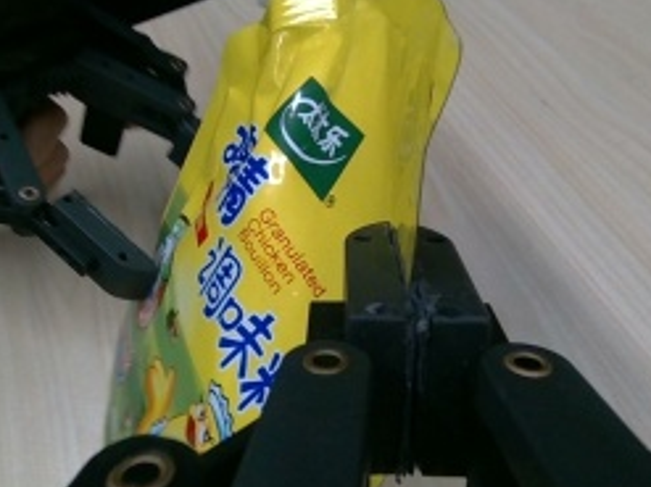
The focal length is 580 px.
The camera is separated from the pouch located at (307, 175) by 11.1 cm.
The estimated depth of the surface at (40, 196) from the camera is 19.1 cm.
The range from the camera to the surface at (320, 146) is 11.1 cm.
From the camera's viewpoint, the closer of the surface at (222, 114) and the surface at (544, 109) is the surface at (222, 114).
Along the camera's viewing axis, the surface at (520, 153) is 30.2 cm out.
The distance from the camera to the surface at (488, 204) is 28.7 cm.
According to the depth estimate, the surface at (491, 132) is 31.3 cm from the camera.
